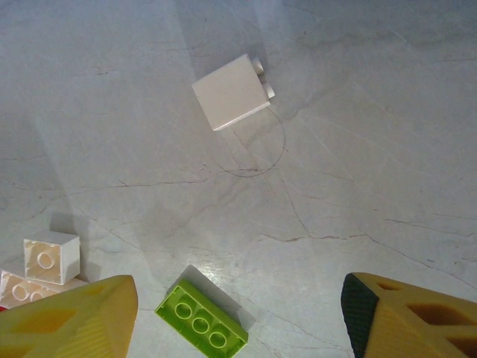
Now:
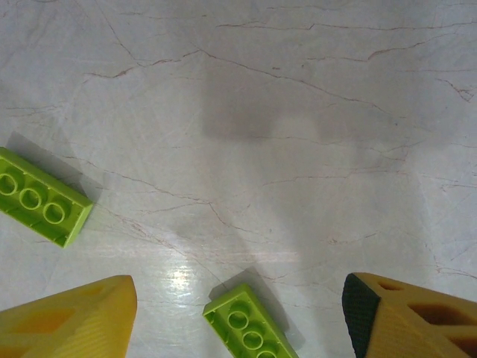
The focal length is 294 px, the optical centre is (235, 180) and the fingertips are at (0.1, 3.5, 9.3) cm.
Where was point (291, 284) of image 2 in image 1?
out of view
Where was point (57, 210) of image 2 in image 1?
[219, 336]
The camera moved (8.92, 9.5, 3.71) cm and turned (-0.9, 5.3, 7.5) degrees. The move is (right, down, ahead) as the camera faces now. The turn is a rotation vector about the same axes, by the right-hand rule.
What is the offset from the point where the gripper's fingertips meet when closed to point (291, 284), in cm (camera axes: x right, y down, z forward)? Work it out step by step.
Same point in image 1: out of view, so can't triangulate
Depth by eye ~ 18.3 cm
Right of the camera = (x - centre x) * depth / focal length = (291 - 235) * 18.3 / 294 = 3.5 cm
Down from the camera = (y - centre y) * depth / focal length = (284 - 180) * 18.3 / 294 = 6.5 cm
Offset = (right, down, depth) - fingertips = (3.5, 6.5, 18.3) - (0.1, 3.5, 9.3) = (3.4, 3.0, 9.0) cm
Would the fingertips close on that exact spot? no
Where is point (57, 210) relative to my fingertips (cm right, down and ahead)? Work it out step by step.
Same point in image 1: (219, 336)
Lens distortion: small
Without the rotation = (219, 336) rotated by (0.9, -5.3, -7.5) degrees = (212, 334)
Disparity in x = 212 - 57 = 155 px
Pixels from centre = 212 - 235 = -23 px
Depth = (focal length * move right - pixels from centre * move ahead) / disparity = (294 * 8.92 - (-23) * 3.71) / 155 = (2622.48 - (-85.33)) / 155 = 2707.81 / 155 = 17.5 cm
Right of the camera = (x - centre x) * depth / focal length = (57 - 235) * 17.5 / 294 = -10.6 cm
Down from the camera = (y - centre y) * depth / focal length = (210 - 180) * 17.5 / 294 = 1.8 cm
Offset = (right, down, depth) - fingertips = (-10.6, 1.8, 17.5) - (0.1, 3.5, 9.3) = (-10.7, -1.7, 8.2) cm
Would the fingertips close on that exact spot? no
